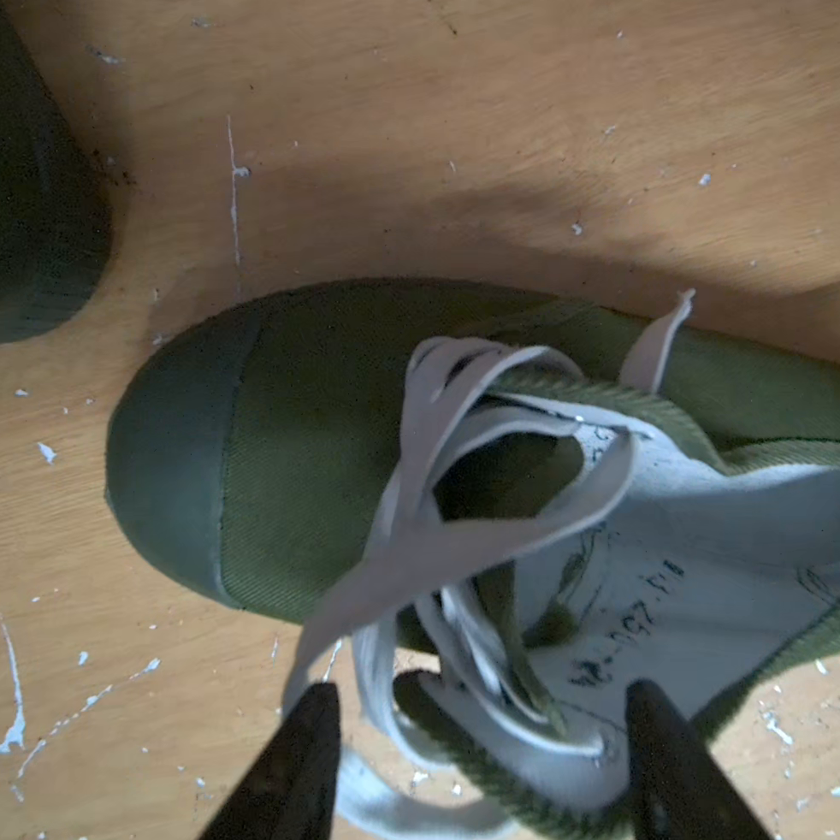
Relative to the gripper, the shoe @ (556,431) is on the right.
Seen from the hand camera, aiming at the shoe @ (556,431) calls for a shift up.
